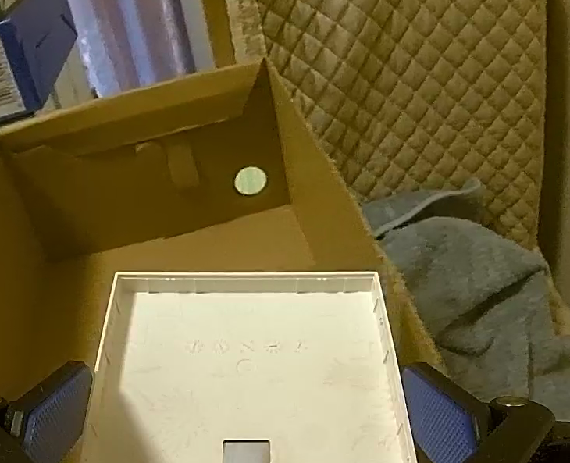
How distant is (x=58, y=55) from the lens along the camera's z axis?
559mm

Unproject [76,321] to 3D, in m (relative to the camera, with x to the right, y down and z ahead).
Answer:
(-0.151, 0.066, 0.404)

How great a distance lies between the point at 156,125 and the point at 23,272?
0.145m

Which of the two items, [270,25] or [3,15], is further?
[270,25]

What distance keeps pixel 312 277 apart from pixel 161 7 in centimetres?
143.8

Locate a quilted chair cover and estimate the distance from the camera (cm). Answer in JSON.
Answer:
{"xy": [397, 34], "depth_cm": 67.8}

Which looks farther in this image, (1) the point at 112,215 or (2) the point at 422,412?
(1) the point at 112,215

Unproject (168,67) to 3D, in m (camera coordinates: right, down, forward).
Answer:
(-0.319, -0.454, 1.553)

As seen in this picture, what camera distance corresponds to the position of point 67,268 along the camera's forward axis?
0.451m

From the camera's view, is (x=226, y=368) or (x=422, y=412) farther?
(x=226, y=368)

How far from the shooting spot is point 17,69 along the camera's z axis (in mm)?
459

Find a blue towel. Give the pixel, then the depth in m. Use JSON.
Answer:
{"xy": [475, 308], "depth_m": 0.660}

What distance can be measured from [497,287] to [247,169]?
1.206 ft

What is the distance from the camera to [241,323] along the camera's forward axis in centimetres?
16.1

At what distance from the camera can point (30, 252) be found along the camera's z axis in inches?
16.48

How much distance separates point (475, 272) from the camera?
2.183 feet

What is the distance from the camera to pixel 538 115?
75.4 cm

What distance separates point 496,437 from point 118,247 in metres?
0.420

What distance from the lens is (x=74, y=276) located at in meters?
0.444
